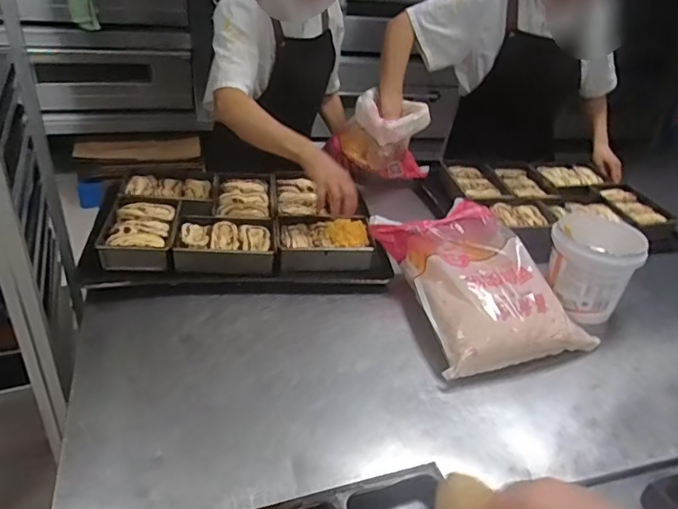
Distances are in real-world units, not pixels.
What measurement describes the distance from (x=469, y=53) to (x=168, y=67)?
173.5 centimetres

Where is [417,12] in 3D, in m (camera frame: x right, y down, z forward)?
(0.190, -0.585, 1.272)

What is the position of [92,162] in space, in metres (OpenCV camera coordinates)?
(-1.221, -0.453, 2.598)

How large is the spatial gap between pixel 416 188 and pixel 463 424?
707mm

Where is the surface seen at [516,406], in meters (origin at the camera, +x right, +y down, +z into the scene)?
(0.280, 0.241, 0.828)

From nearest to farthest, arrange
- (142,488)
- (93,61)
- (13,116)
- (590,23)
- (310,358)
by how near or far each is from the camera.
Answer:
(142,488), (310,358), (13,116), (590,23), (93,61)

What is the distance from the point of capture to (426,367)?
87.7 centimetres

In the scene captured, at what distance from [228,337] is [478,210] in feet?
1.757

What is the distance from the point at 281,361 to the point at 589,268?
57.5 cm

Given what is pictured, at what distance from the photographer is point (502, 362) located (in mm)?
861

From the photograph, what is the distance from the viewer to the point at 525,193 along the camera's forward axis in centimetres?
131.0

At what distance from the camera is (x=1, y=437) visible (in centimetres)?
159.0

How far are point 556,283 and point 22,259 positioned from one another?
0.945m

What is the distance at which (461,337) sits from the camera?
0.867m

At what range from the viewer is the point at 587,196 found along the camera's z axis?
134.5 centimetres

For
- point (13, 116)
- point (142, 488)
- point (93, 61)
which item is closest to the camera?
point (142, 488)

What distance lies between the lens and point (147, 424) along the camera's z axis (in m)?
0.722

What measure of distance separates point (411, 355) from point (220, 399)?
0.326 meters

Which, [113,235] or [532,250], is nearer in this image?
[113,235]

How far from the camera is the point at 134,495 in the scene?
2.115 ft

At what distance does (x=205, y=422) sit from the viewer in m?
0.725

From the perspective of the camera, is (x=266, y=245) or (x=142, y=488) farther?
(x=266, y=245)

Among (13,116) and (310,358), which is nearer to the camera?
(310,358)
